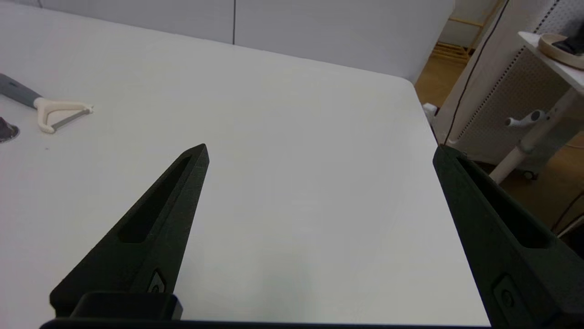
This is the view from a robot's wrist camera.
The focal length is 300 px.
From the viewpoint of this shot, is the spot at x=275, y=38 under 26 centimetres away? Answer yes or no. No.
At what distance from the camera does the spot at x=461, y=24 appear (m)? 2.426 metres.
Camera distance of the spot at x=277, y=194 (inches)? 14.7 inches.
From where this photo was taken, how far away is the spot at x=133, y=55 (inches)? 21.7 inches.
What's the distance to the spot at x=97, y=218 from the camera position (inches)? 12.3 inches.
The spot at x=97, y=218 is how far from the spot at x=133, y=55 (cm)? 36.6 centimetres.
